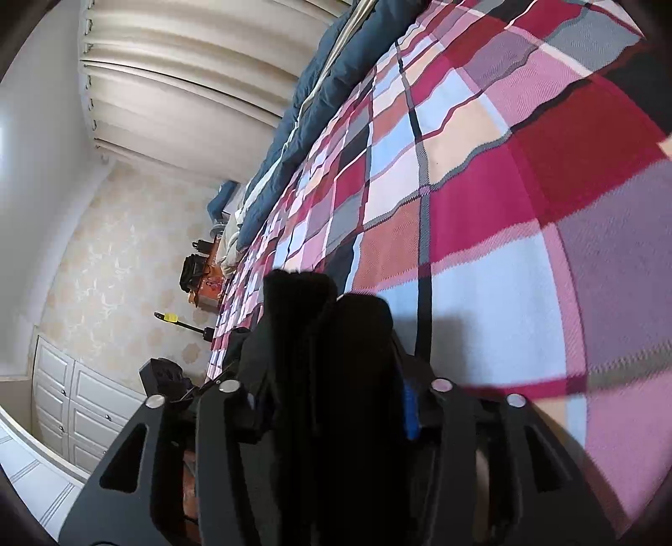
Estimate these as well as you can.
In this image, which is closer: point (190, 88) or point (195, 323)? Point (190, 88)
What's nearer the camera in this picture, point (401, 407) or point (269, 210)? Point (401, 407)
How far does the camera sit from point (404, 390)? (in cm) 7.6 centimeters
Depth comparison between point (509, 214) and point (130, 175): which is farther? Point (130, 175)
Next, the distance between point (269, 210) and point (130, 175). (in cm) 230.7 centimeters
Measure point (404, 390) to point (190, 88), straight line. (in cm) 175.4 centimeters
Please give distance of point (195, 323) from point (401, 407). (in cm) 229.4 centimeters
